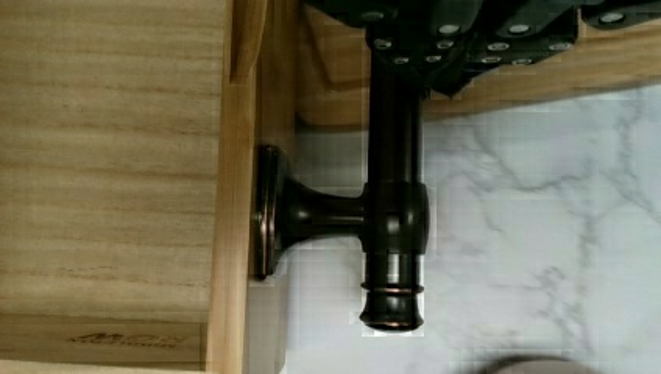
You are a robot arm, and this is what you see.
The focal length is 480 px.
### How far into the scene is the spot at pixel 610,281, counting from the camera?
25.6 cm

### How far away from the viewer does the spot at pixel 203,145 sit?
26.4 cm

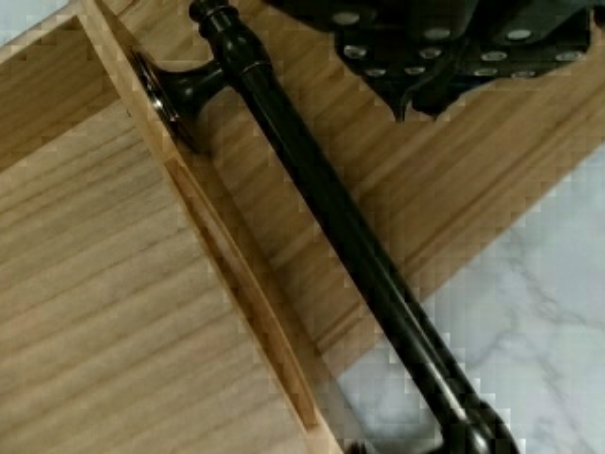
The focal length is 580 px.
### How far into the scene is the spot at pixel 414,318, counting from the camera?
28.0 cm

### How far away from the viewer does the spot at pixel 449,216 sit?
35.0 cm

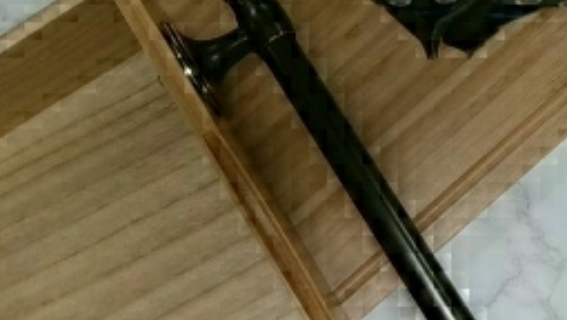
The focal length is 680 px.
### How far into the scene is the spot at pixel 252,107, counting from the camera?
44.8 cm

### How far away from the viewer does the spot at pixel 256,230 sit?
34.6 cm

